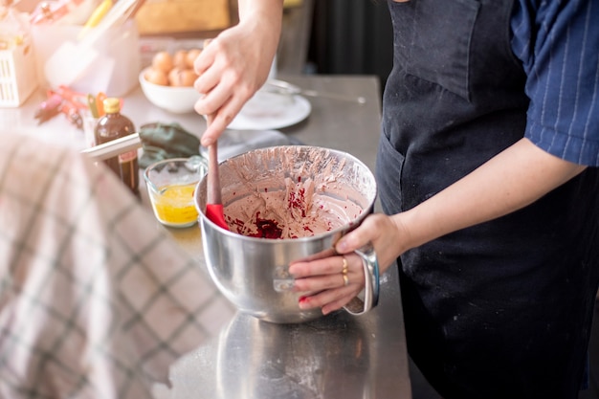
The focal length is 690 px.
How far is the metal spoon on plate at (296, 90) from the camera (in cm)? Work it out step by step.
Edge pixels: (265, 84), (366, 101)
Real span ≈ 28.8 cm
Span in the image = √((366 - 265)² + (101 - 84)²) = 102 px
Distance from the camera = focal length · real span / span in the image = 690 · 28.8 / 102 = 194.8 cm
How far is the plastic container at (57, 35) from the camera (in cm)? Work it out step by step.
Edge pixels: (36, 57), (140, 57)
Real span ≈ 27.2 cm
Span in the image = 140 - 36 = 104 px
Distance from the camera = focal length · real span / span in the image = 690 · 27.2 / 104 = 180.5 cm
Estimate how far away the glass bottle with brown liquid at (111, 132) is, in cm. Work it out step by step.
Edge pixels: (117, 98), (126, 185)
Real span ≈ 17.5 cm
Span in the image = √((126 - 117)² + (185 - 98)²) = 87 px
Distance from the camera = focal length · real span / span in the image = 690 · 17.5 / 87 = 138.8 cm
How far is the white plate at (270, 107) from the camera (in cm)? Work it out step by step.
Edge pixels: (228, 127), (311, 107)
Real span ≈ 22.0 cm
Span in the image = √((311 - 228)² + (127 - 107)²) = 85 px
Distance from the camera = focal length · real span / span in the image = 690 · 22.0 / 85 = 178.6 cm
